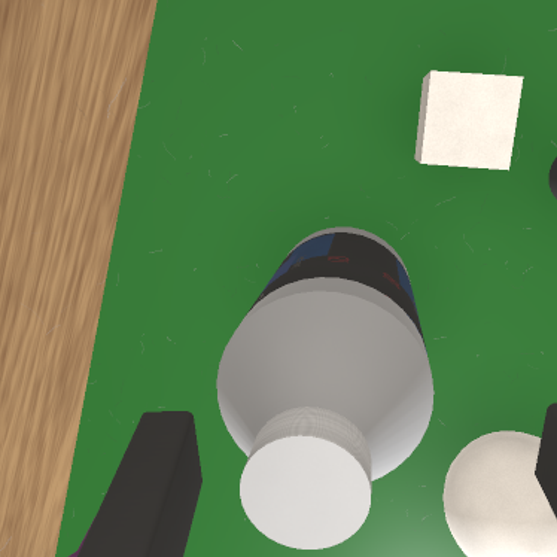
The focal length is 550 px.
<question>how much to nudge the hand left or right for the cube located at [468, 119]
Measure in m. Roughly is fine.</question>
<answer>0.05 m to the right</answer>
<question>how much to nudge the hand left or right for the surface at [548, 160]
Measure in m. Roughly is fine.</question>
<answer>0.09 m to the right</answer>
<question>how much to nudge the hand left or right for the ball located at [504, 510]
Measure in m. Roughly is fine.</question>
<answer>0.07 m to the right</answer>
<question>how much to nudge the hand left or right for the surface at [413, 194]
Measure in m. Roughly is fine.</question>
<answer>0.03 m to the right</answer>
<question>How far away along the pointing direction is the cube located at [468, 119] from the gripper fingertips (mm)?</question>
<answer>126 mm</answer>
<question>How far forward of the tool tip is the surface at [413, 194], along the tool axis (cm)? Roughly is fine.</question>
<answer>16 cm</answer>
